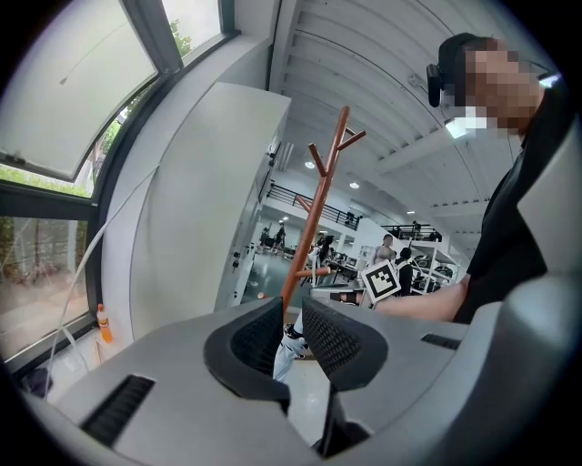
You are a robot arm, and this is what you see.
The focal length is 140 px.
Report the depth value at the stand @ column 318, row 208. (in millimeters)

~373 millimeters

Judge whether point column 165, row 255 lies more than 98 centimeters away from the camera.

no

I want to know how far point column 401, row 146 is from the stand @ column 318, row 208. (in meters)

~2.232 meters

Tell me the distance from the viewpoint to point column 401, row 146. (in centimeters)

~148.5 centimeters

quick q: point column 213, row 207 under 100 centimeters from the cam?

yes

